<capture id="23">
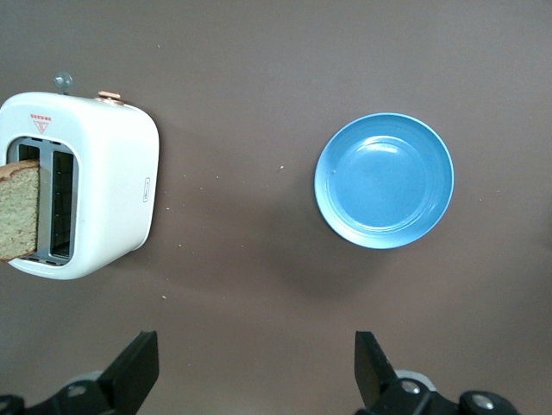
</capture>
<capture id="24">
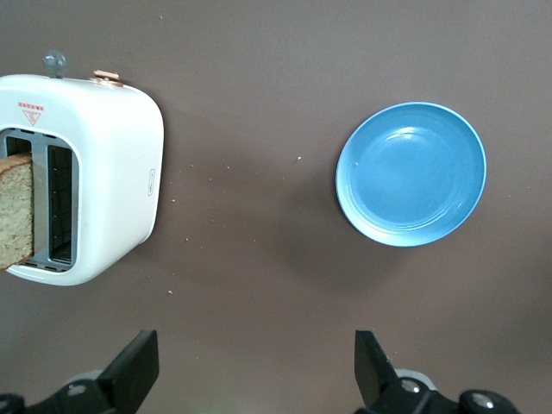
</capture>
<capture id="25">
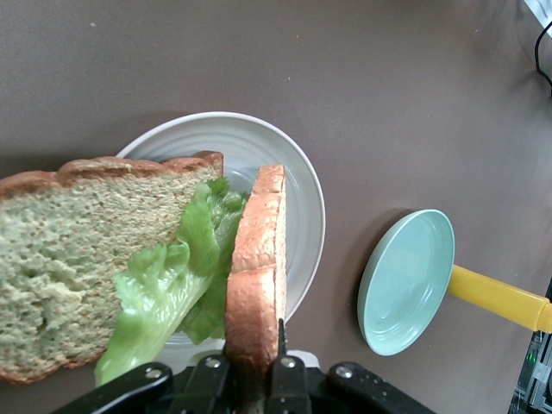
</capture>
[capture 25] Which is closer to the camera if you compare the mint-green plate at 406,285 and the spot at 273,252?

It's the spot at 273,252.

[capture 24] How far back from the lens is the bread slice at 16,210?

Approximately 0.329 m.

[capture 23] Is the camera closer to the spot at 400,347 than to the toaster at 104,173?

No

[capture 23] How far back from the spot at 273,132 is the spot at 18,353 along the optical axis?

It's 0.126 m deeper.

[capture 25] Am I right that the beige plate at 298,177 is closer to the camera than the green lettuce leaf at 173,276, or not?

No

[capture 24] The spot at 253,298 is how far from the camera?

I'd say 0.546 m.

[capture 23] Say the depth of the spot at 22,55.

That's 0.519 m.

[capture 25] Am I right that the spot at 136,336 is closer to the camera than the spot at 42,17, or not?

Yes

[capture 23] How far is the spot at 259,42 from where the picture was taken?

Roughly 0.485 m.

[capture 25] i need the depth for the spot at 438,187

That's 0.462 m.

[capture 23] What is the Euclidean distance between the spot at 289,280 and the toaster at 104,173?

Approximately 0.319 m.

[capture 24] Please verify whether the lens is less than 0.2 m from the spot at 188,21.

No

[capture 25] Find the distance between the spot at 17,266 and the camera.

I'd estimate 0.145 m.

